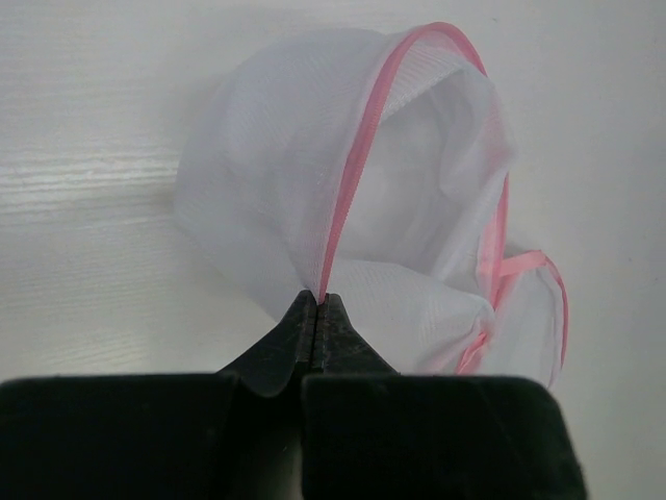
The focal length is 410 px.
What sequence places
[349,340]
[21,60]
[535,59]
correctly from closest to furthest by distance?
[349,340], [21,60], [535,59]

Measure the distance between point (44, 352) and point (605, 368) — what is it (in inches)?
16.67

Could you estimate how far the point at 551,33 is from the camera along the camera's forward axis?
0.29 meters

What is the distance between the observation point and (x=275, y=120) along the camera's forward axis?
0.22 meters

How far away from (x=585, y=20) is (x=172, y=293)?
349 millimetres

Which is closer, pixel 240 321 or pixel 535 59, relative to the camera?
pixel 240 321

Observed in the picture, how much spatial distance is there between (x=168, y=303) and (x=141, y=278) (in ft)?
0.07

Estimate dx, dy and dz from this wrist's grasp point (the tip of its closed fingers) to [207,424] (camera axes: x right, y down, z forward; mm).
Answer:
(-5, -2, -116)

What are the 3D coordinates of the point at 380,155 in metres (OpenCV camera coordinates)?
(0.028, -0.064, 0.259)

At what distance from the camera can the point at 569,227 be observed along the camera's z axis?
1.059 ft

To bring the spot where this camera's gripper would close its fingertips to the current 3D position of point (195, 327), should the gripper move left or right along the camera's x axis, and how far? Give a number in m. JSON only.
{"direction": "left", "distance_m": 0.078}

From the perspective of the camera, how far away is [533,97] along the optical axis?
0.29m

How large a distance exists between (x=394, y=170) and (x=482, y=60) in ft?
0.33

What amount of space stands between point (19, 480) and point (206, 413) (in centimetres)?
1.4

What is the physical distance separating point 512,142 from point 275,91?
0.17 m

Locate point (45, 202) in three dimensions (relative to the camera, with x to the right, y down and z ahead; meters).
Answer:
(-0.151, -0.028, 0.209)

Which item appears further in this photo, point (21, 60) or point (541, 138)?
point (541, 138)

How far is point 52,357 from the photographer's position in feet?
0.72

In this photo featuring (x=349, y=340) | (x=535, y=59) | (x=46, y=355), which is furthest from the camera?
(x=535, y=59)

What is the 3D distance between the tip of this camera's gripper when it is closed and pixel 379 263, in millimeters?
122

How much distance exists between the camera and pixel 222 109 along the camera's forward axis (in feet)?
0.72

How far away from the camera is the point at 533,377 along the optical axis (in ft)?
1.07

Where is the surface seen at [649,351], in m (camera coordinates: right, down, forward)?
(0.292, 0.089, 0.374)

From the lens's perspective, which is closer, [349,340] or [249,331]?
[349,340]

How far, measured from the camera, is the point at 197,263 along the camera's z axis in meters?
0.24

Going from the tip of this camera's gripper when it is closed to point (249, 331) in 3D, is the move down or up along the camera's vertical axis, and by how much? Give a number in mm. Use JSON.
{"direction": "down", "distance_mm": 31}

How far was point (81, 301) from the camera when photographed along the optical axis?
220 mm
